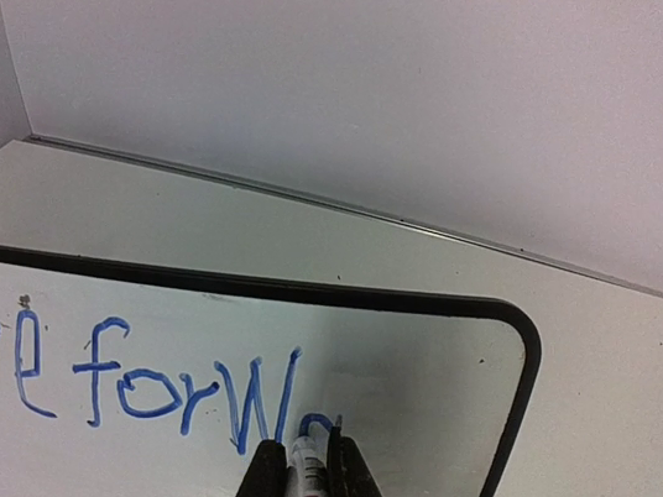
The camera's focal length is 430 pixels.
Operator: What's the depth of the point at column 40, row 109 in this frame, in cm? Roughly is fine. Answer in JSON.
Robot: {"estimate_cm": 61}
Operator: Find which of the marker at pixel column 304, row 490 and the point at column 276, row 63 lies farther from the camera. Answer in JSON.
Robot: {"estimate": "point at column 276, row 63"}
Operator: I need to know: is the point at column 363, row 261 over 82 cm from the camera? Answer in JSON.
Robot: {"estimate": false}
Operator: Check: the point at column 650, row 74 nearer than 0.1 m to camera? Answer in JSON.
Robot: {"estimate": false}
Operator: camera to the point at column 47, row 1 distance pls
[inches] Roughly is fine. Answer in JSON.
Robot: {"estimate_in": 18}
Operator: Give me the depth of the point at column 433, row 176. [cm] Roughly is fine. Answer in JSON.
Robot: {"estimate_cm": 47}
